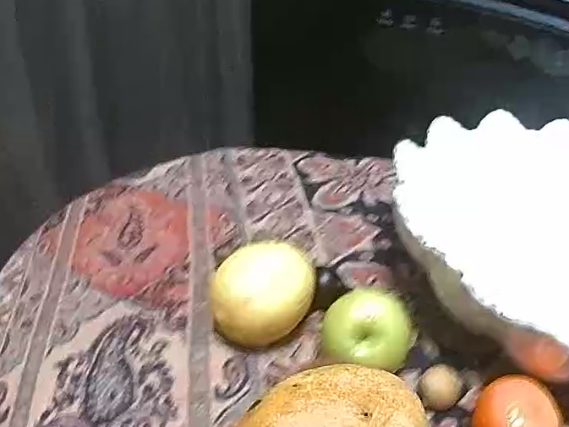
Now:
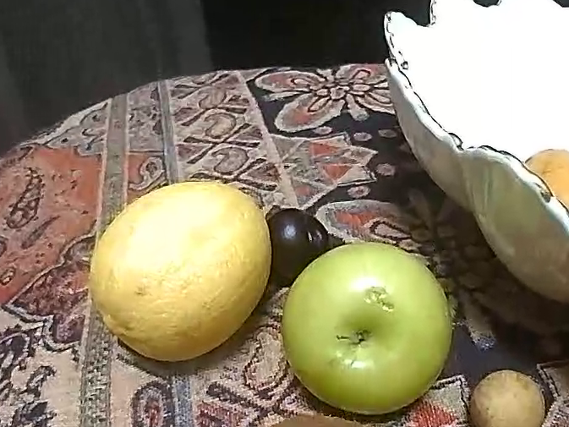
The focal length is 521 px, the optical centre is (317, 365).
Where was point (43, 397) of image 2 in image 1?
[163, 358]
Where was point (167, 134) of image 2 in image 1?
[236, 196]
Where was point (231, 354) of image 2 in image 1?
[283, 346]
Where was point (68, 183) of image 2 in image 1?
[163, 221]
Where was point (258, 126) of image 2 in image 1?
[301, 201]
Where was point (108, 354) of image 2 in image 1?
[206, 338]
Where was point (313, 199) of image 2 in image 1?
[336, 259]
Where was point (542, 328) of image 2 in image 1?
[467, 349]
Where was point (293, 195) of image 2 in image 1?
[324, 255]
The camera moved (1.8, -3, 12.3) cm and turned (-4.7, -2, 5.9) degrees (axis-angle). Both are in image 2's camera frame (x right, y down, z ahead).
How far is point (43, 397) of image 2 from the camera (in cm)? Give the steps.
In image 1: (163, 358)
Lens distortion: too large to triangulate
Estimated depth ≈ 16.6 cm
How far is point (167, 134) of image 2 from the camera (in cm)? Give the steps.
In image 1: (236, 196)
Lens distortion: too large to triangulate
Estimated depth ≈ 26.4 cm
